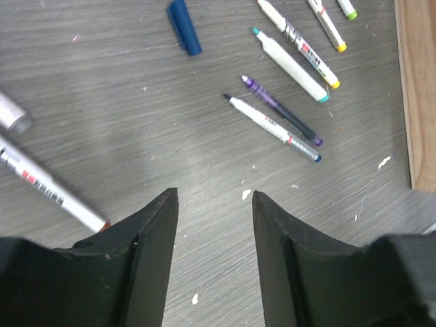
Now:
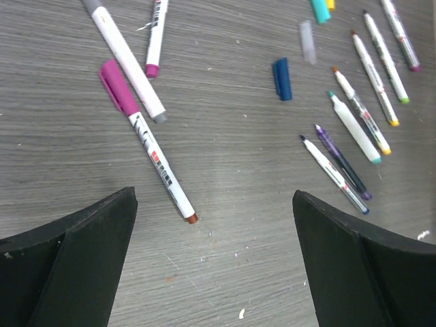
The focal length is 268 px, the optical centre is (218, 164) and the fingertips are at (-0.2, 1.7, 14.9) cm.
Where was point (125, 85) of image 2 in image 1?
out of view
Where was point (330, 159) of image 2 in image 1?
[266, 112]
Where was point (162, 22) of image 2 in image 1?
out of view
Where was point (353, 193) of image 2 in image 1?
[301, 144]
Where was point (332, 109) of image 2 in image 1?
[261, 49]
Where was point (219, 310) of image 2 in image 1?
[168, 305]
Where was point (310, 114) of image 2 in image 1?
[232, 63]
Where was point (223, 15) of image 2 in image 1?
out of view
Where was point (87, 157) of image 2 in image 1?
out of view
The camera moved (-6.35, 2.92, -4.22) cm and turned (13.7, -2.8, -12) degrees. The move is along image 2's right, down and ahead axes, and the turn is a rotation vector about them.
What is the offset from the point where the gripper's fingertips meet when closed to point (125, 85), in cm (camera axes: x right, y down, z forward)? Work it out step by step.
In image 1: out of view, so can't triangulate
Estimated depth ≈ 19.9 cm
Right of the camera = (x − centre x) × depth / focal length = (125 − 218) × 19.9 / 268 = -6.9 cm
Down from the camera = (y − centre y) × depth / focal length = (85 − 164) × 19.9 / 268 = -5.9 cm
Offset = (right, down, depth) − fingertips = (-6.9, -5.9, 19.9) − (-0.2, 1.7, 14.9) = (-6.7, -7.6, 5.0) cm
Is that point where the fingertips would close? no
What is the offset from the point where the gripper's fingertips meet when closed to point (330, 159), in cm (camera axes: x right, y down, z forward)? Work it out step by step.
In image 1: (266, 112)
Lens distortion: small
With the camera's turn undone = (266, 112) rotated by (-13.7, 2.8, 12) degrees = (282, 188)
Shift in x = 282 − 330 = -48 px
Pixels from centre = 282 − 218 = 64 px
Depth = (focal length × move right − pixels from centre × move ahead) / shift = (268 × (-6.35) − 64 × (-4.22)) / (-48) = (-1701.8 − (-270.08)) / (-48) = -1431.72 / (-48) = 29.8 cm
Right of the camera = (x − centre x) × depth / focal length = (330 − 218) × 29.8 / 268 = 12.5 cm
Down from the camera = (y − centre y) × depth / focal length = (159 − 164) × 29.8 / 268 = -0.6 cm
Offset = (right, down, depth) − fingertips = (12.5, -0.6, 29.8) − (-0.2, 1.7, 14.9) = (12.7, -2.3, 14.9) cm
Is that point where the fingertips would close? no
